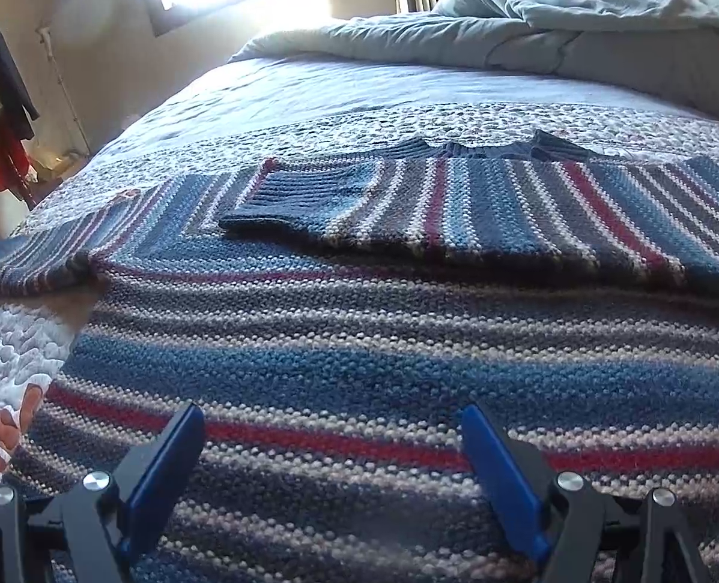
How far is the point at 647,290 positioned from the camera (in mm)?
145

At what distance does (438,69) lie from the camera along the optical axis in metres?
0.671

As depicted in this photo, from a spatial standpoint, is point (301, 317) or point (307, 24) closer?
point (301, 317)

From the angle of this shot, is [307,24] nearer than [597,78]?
No

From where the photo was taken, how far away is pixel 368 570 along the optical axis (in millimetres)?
86

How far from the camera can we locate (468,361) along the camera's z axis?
13.9 centimetres

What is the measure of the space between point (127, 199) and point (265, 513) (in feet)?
1.308

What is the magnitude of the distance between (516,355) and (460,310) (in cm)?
3.5

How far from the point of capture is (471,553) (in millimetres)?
83

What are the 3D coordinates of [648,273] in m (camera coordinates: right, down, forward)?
(0.145, -0.011, 0.143)

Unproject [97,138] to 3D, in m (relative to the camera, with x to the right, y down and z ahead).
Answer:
(-1.819, -1.122, 1.960)

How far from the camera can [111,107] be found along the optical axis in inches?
71.47

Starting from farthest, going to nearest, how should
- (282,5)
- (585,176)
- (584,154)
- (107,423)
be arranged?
(282,5) → (584,154) → (585,176) → (107,423)

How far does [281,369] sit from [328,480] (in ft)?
0.183

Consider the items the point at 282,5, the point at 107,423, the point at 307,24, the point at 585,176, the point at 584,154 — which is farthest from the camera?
the point at 282,5

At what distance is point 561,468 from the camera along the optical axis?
9.6cm

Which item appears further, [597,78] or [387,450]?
[597,78]

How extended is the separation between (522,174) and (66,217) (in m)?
0.587

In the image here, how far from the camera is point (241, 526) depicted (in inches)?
4.05

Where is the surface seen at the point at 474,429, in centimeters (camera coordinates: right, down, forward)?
(3.4, 4.0, 9.9)

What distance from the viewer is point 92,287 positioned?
0.813 ft

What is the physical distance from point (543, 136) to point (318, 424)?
12.57 inches

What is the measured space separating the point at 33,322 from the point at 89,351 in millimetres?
138
